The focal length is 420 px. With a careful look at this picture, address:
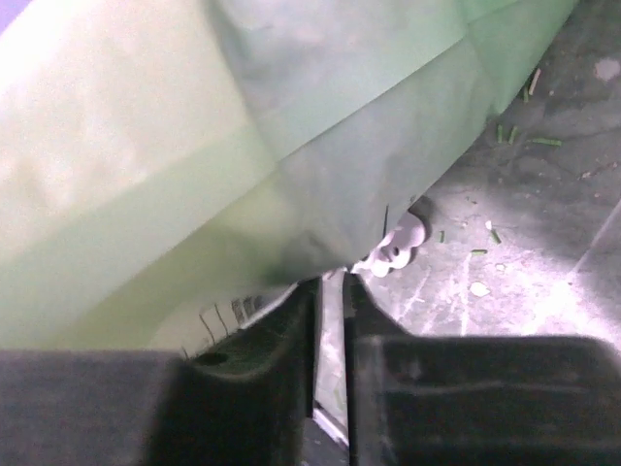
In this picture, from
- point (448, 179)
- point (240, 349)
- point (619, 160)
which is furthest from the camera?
point (448, 179)

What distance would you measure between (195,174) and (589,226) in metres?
0.127

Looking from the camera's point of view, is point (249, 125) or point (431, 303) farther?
point (431, 303)

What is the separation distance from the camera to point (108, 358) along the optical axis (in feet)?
0.118

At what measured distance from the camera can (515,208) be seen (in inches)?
6.16

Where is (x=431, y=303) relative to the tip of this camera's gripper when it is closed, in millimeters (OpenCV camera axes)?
(50, 16, 51)

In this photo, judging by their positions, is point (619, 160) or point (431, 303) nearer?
point (619, 160)

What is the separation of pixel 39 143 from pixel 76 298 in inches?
1.33

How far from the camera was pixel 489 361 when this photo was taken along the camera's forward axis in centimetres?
3.3

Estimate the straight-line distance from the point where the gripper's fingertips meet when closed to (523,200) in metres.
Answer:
0.079

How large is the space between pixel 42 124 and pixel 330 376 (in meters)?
0.238

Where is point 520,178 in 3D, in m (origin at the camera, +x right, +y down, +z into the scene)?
(0.080, -0.021, 0.153)

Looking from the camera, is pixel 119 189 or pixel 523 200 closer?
pixel 119 189

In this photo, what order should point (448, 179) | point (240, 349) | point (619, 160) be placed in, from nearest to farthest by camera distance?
1. point (240, 349)
2. point (619, 160)
3. point (448, 179)

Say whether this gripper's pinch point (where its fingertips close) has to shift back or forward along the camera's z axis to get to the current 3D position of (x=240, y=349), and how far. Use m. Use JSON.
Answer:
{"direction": "back", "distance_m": 0.065}

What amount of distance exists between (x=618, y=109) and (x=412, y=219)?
9.8cm

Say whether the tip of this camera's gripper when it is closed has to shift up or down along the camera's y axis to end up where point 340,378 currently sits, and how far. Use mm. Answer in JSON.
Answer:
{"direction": "down", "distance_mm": 78}

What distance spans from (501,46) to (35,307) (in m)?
0.140

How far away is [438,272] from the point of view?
7.62 inches

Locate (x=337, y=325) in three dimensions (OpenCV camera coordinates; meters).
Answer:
(0.018, 0.060, 0.270)

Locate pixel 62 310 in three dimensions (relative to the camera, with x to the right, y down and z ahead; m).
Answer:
(-0.053, 0.016, 0.095)

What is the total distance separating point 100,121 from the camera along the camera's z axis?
0.311 feet

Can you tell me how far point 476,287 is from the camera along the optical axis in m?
0.176

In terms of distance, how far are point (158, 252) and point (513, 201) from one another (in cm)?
12.8

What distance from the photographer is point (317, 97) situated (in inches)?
3.93

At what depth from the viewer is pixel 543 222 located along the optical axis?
5.82 inches

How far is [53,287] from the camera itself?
0.309 feet
